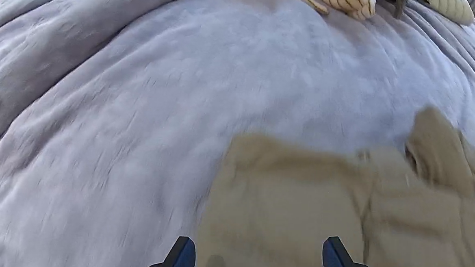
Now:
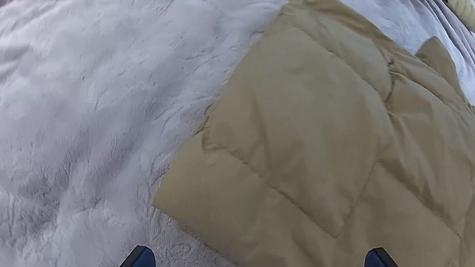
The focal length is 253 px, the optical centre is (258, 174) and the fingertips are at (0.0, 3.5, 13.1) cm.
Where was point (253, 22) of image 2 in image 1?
[196, 186]
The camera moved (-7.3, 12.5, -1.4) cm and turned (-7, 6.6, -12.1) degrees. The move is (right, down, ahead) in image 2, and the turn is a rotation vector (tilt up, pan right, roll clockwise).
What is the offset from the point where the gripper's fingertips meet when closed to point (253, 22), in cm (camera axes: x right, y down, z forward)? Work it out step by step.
Match in image 1: (196, 186)
Lens distortion: too large to triangulate
Estimated depth ≈ 23.5 cm
Right of the camera ≈ -0.5 cm
Down from the camera ≈ -16.2 cm
Offset = (right, down, depth) - fingertips = (-0.5, -16.2, 23.5) - (0.0, 3.5, 13.1) = (-0.5, -19.7, 10.4) cm
Between the fingers? no
